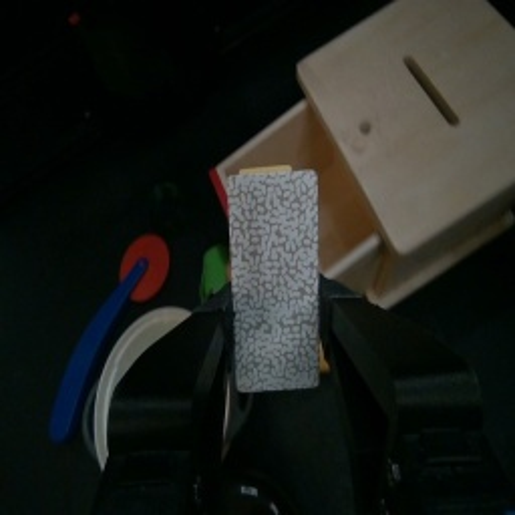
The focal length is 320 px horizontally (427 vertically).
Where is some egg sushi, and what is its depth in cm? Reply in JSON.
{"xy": [268, 272], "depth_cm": 11.8}
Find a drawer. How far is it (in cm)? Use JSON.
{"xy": [413, 125], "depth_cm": 22.8}
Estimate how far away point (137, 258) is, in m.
0.351
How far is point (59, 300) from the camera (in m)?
0.358
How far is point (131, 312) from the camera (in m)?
0.340
